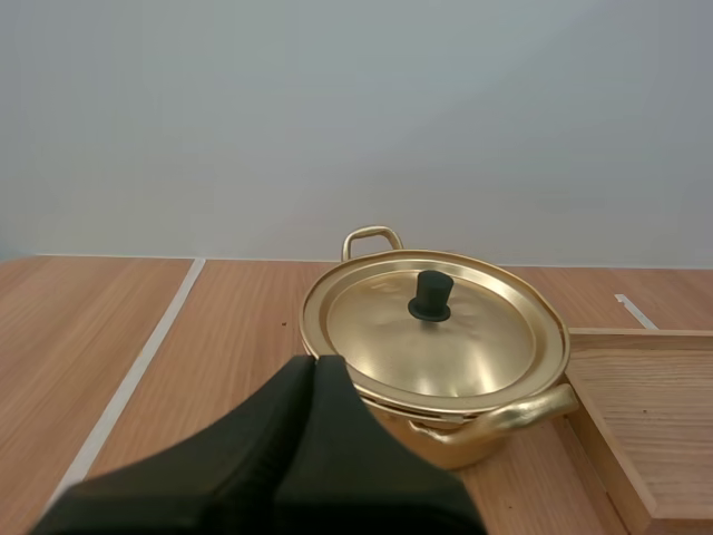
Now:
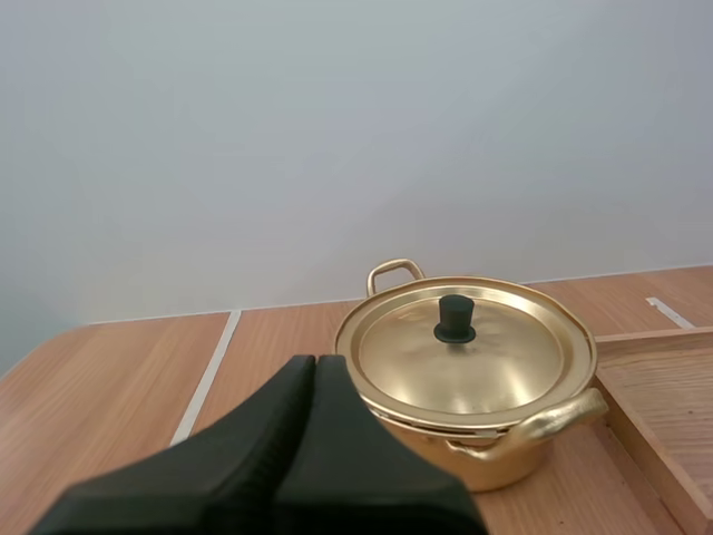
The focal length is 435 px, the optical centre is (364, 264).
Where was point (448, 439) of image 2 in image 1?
[411, 420]
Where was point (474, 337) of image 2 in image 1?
[448, 316]
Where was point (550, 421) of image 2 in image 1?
[521, 414]
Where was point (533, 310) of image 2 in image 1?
[510, 296]
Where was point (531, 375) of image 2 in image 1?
[502, 362]
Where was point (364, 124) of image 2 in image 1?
[360, 76]
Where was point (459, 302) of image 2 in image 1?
[438, 279]
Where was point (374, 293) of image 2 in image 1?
[349, 258]
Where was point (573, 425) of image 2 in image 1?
[541, 419]
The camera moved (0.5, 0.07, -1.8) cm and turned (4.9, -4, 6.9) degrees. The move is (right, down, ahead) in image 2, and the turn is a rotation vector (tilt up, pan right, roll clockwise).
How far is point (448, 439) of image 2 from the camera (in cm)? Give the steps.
In image 1: (411, 420)
Lens distortion: small
With the camera's turn undone = (411, 420) rotated by (-4.9, 4, -6.9) degrees = (466, 456)
Parallax in x = 466 - 448 = 18 px
Pixels from centre = 466 - 364 = 102 px
Depth = (focal length * move right - pixels from centre * move ahead) / parallax = (435 * 0.5 - 102 * (-1.8)) / 18 = (217.5 - (-183.6)) / 18 = 401.1 / 18 = 22.3 cm
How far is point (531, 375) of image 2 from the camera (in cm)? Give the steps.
In image 1: (502, 362)
Lens distortion: small
With the camera's turn undone = (502, 362) rotated by (-4.9, 4, -6.9) degrees = (553, 385)
Parallax in x = 553 - 531 = 22 px
Pixels from centre = 553 - 364 = 189 px
Depth = (focal length * move right - pixels from centre * move ahead) / parallax = (435 * 0.5 - 189 * (-1.8)) / 22 = (217.5 - (-340.2)) / 22 = 557.7 / 22 = 25.4 cm
